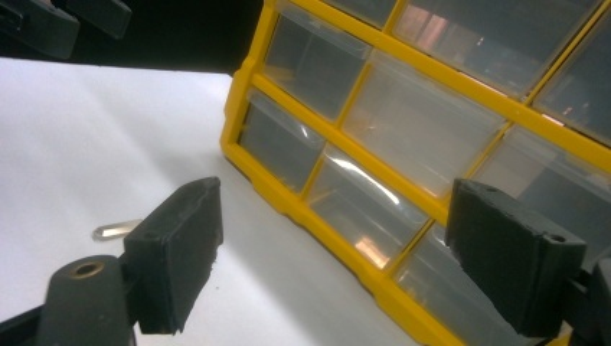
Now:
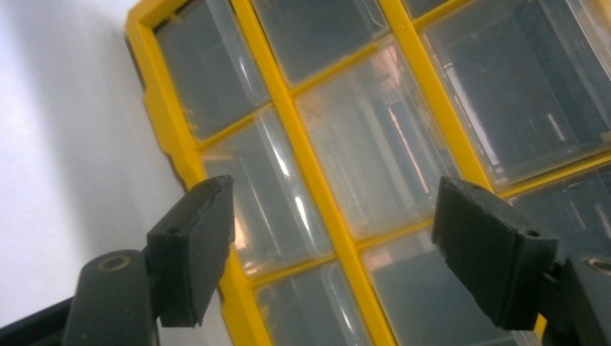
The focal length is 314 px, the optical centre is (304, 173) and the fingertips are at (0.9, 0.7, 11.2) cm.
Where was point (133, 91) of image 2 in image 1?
[245, 186]
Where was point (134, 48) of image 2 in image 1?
[233, 160]
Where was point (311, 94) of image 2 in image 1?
[352, 115]
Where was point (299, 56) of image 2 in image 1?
[330, 98]
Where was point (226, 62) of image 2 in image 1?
[287, 134]
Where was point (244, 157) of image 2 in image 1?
[337, 189]
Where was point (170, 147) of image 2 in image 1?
[283, 208]
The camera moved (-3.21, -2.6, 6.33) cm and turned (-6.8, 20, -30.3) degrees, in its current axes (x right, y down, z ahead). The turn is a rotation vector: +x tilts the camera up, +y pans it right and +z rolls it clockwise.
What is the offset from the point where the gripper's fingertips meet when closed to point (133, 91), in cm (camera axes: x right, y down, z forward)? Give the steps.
Same point in image 1: (245, 186)
Lens distortion: small, but there's too little parallax to triangulate reliably
Depth by eye ~ 26.3 cm
Right of the camera ~ -14.5 cm
Down from the camera ~ -6.9 cm
Offset = (right, down, depth) - fingertips = (-14.5, -6.9, 26.3) - (0.9, 0.7, 11.2) = (-15.4, -7.6, 15.1) cm
Between the fingers? no
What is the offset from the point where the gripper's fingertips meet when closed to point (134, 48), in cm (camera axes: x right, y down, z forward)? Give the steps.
Same point in image 1: (233, 160)
Lens distortion: small
Corrected for the turn = (233, 160) rotated by (6.8, -20, 30.3) degrees = (136, 47)
Shift in x = 136 - 134 = 2 px, too small to triangulate
Depth by eye ~ 26.8 cm
Right of the camera ~ -14.7 cm
Down from the camera ~ -10.8 cm
Offset = (right, down, depth) - fingertips = (-14.7, -10.8, 26.8) - (0.9, 0.7, 11.2) = (-15.6, -11.5, 15.6) cm
Between the fingers? no
